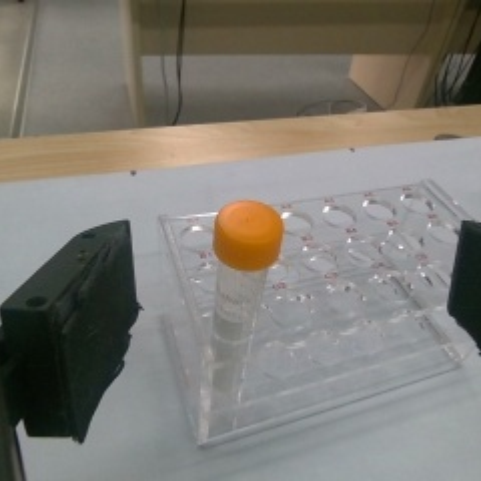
Looking at the orange cap, how wide is it, in millimeters? -> Roughly 19 mm.
